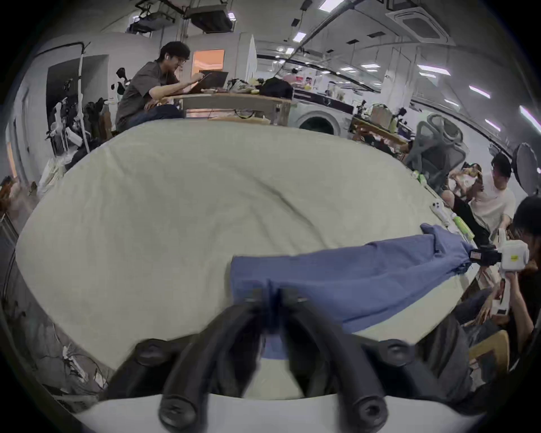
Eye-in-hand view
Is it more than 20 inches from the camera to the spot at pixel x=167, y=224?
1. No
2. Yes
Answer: 1
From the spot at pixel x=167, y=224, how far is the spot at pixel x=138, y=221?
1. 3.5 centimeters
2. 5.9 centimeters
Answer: 2
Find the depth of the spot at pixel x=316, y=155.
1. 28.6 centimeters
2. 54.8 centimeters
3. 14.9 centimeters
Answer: 2
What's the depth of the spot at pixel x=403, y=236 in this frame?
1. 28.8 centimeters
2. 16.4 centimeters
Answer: 1
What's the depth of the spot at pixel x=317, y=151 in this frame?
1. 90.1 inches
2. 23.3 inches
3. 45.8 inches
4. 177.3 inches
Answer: 2
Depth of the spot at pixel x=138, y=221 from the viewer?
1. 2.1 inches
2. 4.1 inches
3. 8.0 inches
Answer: 3
